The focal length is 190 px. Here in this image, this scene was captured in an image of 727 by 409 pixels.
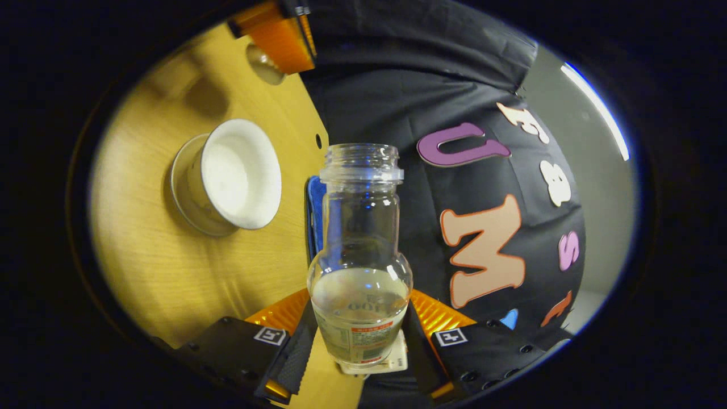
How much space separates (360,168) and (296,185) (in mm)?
321

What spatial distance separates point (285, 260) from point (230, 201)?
17.5cm

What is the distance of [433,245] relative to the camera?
513mm

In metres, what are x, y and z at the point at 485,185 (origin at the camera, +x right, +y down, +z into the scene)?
(0.429, -0.096, 0.529)

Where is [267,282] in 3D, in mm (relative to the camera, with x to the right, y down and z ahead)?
(-127, 108, 195)

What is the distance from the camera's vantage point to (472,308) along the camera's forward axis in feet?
1.375

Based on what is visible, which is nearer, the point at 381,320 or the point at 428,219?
the point at 381,320

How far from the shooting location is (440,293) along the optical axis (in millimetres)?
463

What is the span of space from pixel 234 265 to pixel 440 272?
0.520 m

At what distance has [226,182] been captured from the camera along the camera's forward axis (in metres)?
0.115

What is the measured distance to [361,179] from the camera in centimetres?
8.1

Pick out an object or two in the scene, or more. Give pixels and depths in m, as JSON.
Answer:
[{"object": "bottle", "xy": [360, 255], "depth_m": 0.091}, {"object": "teacup", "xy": [230, 176], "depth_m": 0.119}]

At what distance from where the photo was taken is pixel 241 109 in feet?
0.575

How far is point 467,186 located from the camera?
1.779ft

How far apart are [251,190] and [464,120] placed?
33.67 inches

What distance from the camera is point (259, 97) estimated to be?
21.8 centimetres

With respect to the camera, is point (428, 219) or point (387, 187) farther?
point (428, 219)
